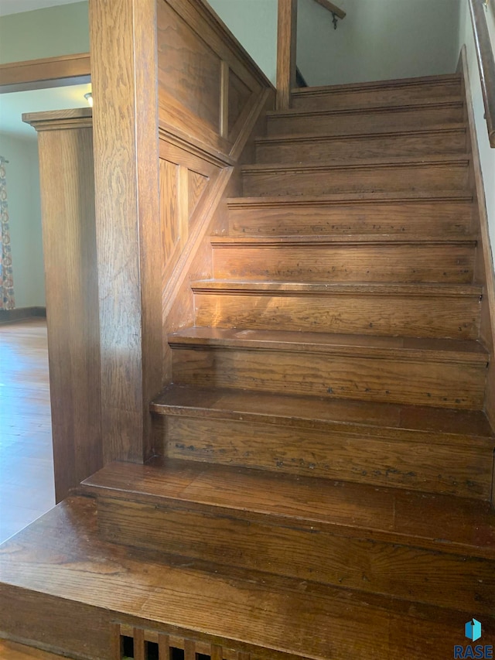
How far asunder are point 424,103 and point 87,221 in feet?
6.32

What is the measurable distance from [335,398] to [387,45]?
12.4ft

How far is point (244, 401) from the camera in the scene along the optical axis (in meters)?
1.42

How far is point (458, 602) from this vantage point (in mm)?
1035

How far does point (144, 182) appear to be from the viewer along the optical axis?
1.35 meters

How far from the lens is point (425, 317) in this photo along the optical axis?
5.27ft

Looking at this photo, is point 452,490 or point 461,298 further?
point 461,298

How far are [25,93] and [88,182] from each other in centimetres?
460

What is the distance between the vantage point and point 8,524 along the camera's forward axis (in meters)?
1.84

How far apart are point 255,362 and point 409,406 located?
480mm

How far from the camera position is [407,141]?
2369mm

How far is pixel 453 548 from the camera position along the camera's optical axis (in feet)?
3.31

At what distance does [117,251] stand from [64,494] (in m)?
0.97

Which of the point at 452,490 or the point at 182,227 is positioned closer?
the point at 452,490

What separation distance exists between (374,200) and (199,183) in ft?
2.36

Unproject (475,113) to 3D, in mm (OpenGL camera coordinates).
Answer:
(975, 927, -2051)

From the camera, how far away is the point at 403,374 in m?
1.40

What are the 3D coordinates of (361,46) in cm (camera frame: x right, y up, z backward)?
(98, 243, -411)

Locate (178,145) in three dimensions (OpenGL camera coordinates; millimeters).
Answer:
(-236, 630, -1634)

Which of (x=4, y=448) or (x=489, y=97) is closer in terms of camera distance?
(x=489, y=97)

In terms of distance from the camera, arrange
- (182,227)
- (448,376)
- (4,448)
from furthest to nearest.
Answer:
(4,448), (182,227), (448,376)

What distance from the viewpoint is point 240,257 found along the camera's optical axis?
1.97 m

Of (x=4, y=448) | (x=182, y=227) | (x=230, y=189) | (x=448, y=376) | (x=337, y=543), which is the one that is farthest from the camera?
(x=4, y=448)
